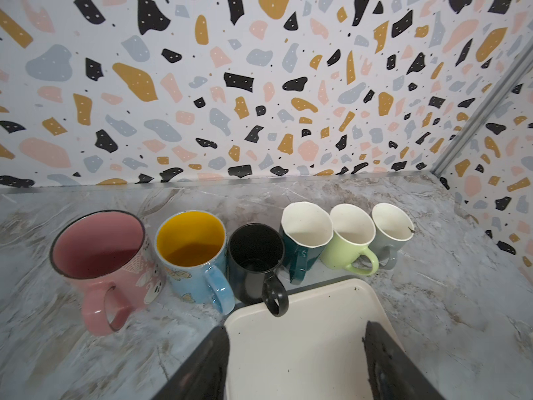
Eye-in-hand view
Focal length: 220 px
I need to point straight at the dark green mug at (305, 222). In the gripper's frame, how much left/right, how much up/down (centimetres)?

right: 1.7 centimetres / down: 10.2 centimetres

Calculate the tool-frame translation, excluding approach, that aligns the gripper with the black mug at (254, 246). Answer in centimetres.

left: 6.9 centimetres / down: 12.9 centimetres

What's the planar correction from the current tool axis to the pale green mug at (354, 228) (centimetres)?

right: 11.0 centimetres / down: 13.0 centimetres

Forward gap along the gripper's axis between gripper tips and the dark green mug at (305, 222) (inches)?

10.7 inches

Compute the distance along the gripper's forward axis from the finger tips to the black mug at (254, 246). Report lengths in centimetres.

24.7 centimetres

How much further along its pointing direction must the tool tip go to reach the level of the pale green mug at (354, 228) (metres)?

0.300 metres

